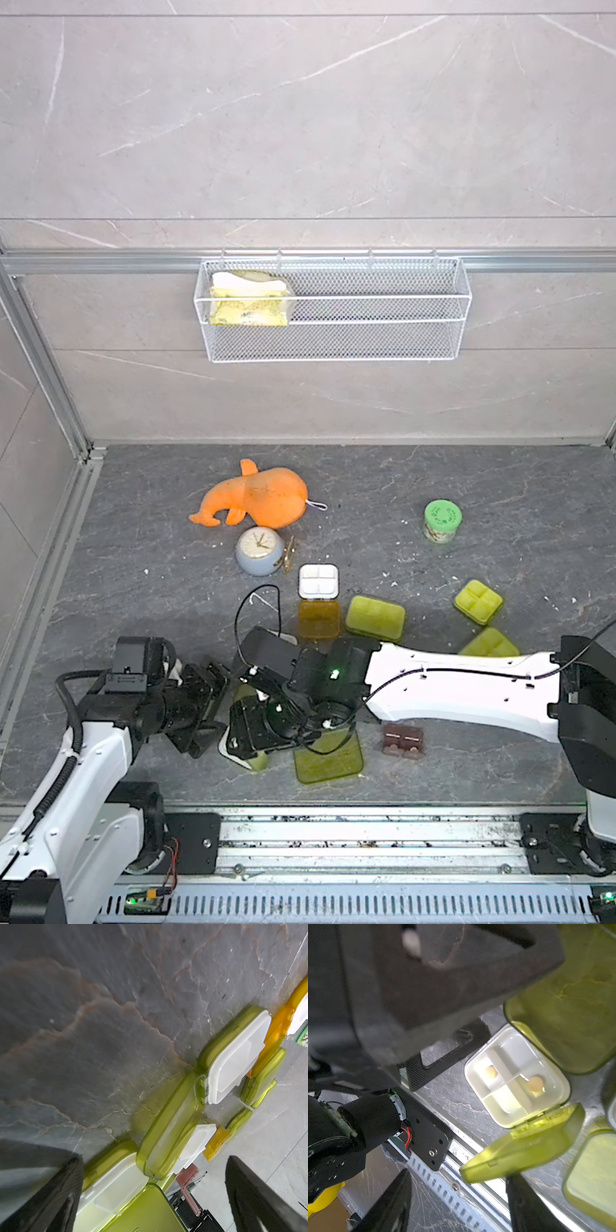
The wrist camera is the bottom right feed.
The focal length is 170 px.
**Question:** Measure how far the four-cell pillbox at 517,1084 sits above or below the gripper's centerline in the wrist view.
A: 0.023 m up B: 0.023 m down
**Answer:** A

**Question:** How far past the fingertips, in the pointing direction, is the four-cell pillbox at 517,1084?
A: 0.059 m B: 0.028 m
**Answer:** A

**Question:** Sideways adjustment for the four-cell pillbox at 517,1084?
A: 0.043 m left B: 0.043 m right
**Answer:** B

